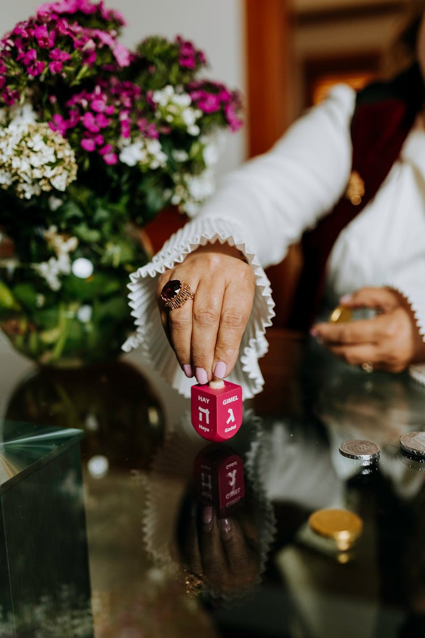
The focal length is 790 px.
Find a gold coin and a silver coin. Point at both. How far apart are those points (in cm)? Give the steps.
Gold coin: pixel (337, 525), depth ≈ 55.3 cm
Silver coin: pixel (360, 450), depth ≈ 65.3 cm
Gap across the image ≈ 5.0 cm
Depth gap = 65.3 - 55.3 = 10.0 cm
Straight-line distance = √(gap across the image² + depth gap²) = √(5.0² + 10.0²) = 11.2 cm
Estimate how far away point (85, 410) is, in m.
0.77
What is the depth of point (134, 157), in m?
0.75
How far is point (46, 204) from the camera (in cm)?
74.5
